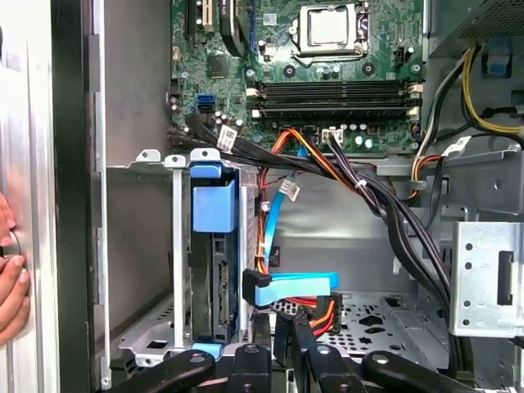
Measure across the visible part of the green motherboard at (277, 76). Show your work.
True size ~ 24.4 cm
Edges: (172, 76), (422, 76)
Size in the image = 422 - 172 = 250 px
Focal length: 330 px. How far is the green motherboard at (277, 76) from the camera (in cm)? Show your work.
Depth = focal length * true size / size in the image = 330 * 24.4 / 250 = 32.2 cm
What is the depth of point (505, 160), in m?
0.18
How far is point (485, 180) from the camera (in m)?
0.20
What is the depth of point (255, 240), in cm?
25.1
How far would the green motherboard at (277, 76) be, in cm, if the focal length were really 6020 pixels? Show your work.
Depth = focal length * true size / size in the image = 6020 * 24.4 / 250 = 587.6 cm
